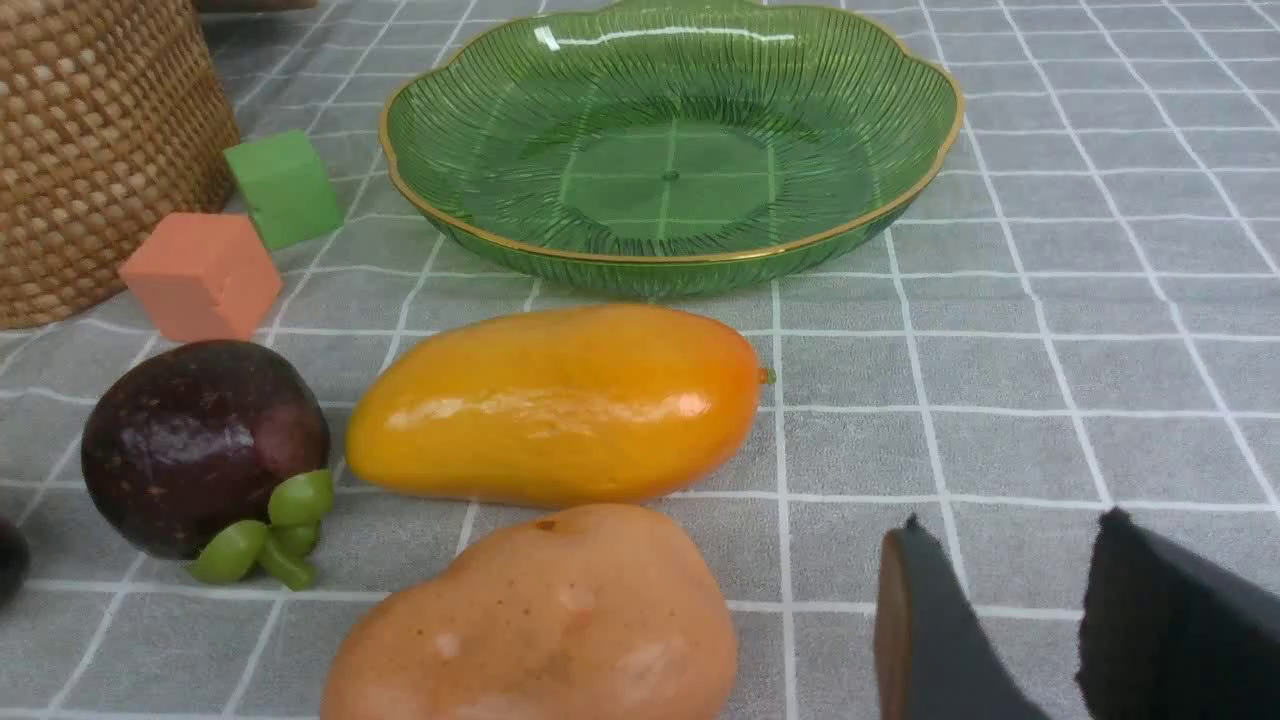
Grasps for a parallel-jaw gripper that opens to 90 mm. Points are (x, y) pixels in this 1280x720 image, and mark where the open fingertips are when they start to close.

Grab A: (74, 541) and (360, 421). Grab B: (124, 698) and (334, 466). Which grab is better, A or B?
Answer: A

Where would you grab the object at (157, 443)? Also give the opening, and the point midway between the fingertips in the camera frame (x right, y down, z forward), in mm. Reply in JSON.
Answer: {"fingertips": [[71, 557], [365, 413]], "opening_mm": 84, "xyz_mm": [-123, 30, 261]}

